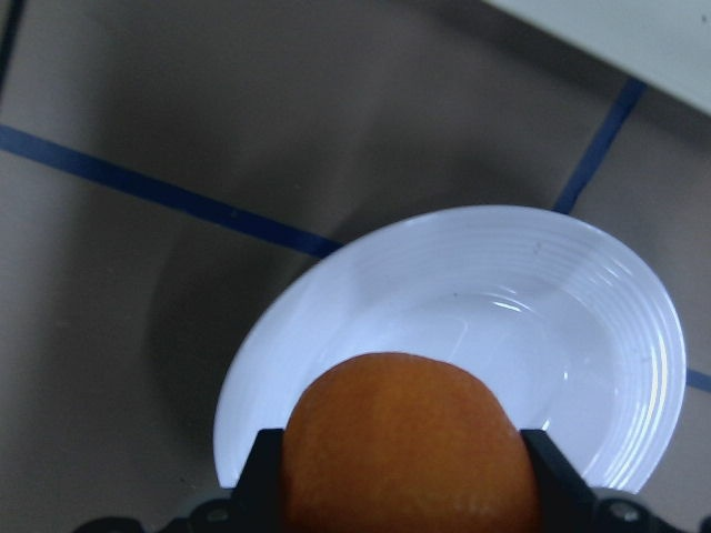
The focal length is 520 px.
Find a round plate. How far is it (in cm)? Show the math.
Position in the image: (524, 297)
Edges: (242, 345), (683, 350)
Size in the image = sqrt((683 - 242)^2 + (350 - 345)^2) = 441 px
True size ≈ 20.1 cm
Distance from the camera = focal length * true size / size in the image = 520 * 20.1 / 441 = 23.7 cm
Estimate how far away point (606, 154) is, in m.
0.236
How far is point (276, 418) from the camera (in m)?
0.228
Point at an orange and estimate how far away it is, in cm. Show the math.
Position in the image: (401, 443)
Edges: (283, 443), (522, 443)
Size in the image = 522 - 283 = 239 px
True size ≈ 6.5 cm
Distance from the camera = focal length * true size / size in the image = 520 * 6.5 / 239 = 14.1 cm
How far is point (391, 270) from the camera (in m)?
0.206
